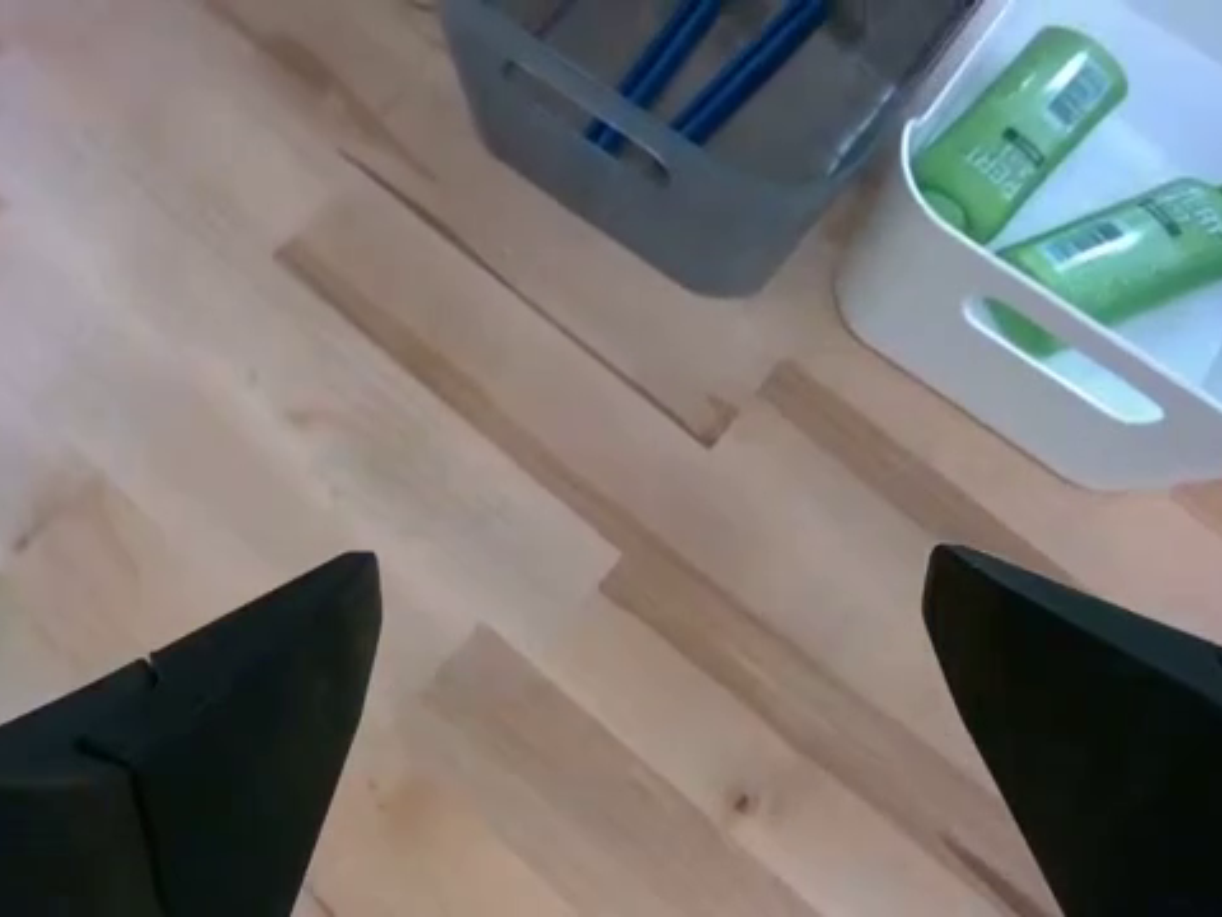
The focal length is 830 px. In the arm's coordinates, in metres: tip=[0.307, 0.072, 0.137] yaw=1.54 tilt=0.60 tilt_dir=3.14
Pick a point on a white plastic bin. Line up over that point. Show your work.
White plastic bin: pixel (1108, 411)
Going straight down, the gripper lands at: (638, 632)
Error right in the image ≈ 0.127 m
Error up in the image ≈ 0.058 m
Image right, in the arm's axes = (cos(yaw), sin(yaw)) = (cos(1.54), sin(1.54)) = (0.031, 1.000)
Image up, in the arm's axes = (-sin(yaw), cos(yaw)) = (-1.000, 0.031)
Move = error right × image right + error up × image up = 0.127 × (0.031, 1.000) + 0.058 × (-1.000, 0.031) = (-0.054, 0.129) m
Target = tip + move = (0.307, 0.072) + (-0.054, 0.129) = (0.253, 0.201) m
Distance to move = √((-0.054)² + 0.129²) = 0.140 m
Lined up before moving (within 0.02 m)? 0.140 ≥ 0.02, so no
